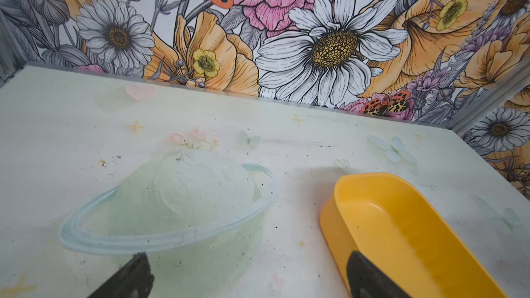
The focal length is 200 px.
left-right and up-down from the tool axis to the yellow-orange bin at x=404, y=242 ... 23.8 cm right; 17.0 cm down.
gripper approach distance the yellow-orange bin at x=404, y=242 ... 15.7 cm.
